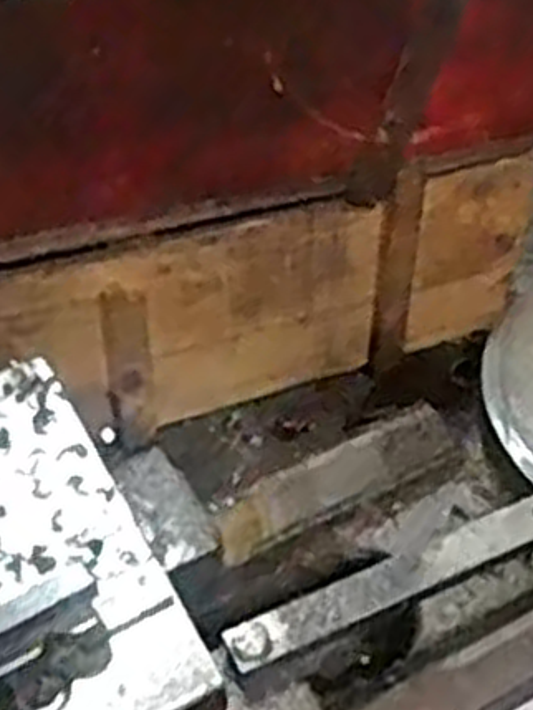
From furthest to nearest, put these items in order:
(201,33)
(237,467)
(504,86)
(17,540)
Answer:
(237,467) > (504,86) > (201,33) > (17,540)

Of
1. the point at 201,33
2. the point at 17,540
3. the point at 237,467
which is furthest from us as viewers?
the point at 237,467

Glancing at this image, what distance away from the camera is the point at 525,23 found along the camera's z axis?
613mm

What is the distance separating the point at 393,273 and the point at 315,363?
84mm

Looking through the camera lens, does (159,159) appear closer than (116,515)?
No

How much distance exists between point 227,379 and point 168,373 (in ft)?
0.14

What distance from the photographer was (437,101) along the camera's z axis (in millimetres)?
633

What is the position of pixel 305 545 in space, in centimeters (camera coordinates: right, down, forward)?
(2.0, 9.2, 58.3)

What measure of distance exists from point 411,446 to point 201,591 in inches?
4.85

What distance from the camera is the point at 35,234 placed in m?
0.61

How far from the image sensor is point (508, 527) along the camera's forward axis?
1.714 feet

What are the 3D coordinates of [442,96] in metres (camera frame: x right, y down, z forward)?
(0.098, -0.144, 0.630)

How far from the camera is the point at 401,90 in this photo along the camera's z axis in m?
0.62

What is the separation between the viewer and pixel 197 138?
0.60 m

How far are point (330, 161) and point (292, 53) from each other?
0.257 feet

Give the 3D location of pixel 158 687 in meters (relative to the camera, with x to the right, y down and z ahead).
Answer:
(-0.037, 0.116, 0.432)

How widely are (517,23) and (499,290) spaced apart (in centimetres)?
22.8

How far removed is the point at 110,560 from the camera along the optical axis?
1.530 feet

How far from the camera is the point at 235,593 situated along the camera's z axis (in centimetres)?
57.4

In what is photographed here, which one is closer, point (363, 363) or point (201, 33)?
point (201, 33)

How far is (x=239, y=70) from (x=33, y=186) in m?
0.12

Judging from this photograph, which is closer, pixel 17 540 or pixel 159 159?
pixel 17 540

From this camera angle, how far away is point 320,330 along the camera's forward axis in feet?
2.44
